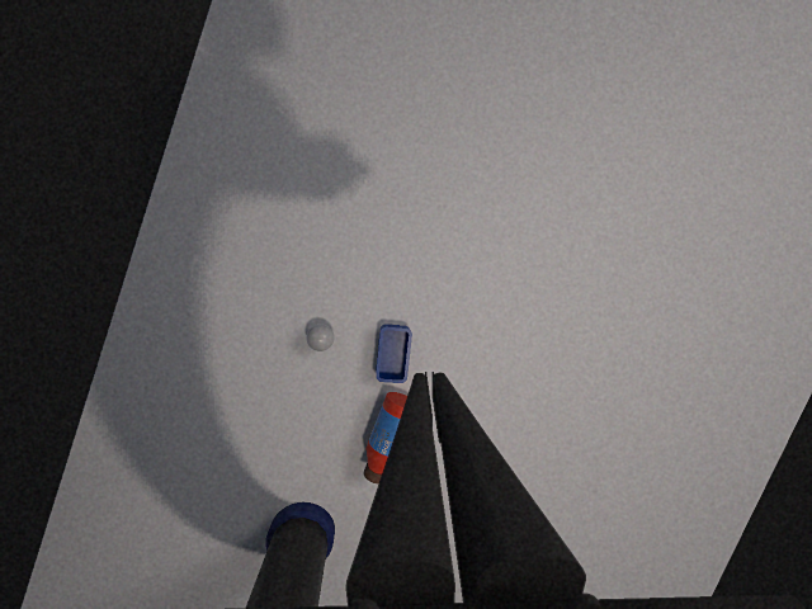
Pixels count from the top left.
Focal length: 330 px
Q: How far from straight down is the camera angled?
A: 8°
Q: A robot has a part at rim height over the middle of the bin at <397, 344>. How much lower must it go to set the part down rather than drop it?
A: 1.8 cm
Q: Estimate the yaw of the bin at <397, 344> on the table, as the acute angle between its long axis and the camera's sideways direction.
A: 84°
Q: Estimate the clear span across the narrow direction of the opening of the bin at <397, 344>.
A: 3.3 cm
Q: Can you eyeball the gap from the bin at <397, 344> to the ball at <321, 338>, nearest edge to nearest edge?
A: 5.7 cm
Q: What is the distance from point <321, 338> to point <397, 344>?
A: 10.1 cm
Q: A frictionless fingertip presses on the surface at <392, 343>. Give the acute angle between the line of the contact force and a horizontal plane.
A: 90°
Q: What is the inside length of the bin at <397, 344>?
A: 6.4 cm
